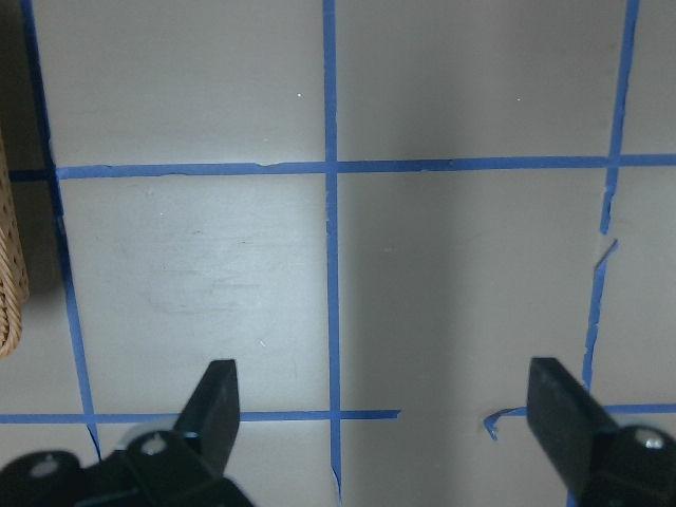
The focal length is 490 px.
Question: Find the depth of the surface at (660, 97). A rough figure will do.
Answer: 398 millimeters

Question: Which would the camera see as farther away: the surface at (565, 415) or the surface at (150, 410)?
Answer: the surface at (150, 410)

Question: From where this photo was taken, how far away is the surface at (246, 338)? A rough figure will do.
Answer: 452 millimeters

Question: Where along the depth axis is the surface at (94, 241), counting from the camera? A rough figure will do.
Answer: 429 millimeters

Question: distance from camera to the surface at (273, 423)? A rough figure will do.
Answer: 474 millimeters

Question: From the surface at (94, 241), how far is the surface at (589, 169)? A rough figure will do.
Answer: 427 millimeters

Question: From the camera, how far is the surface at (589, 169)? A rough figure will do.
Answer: 413 millimeters

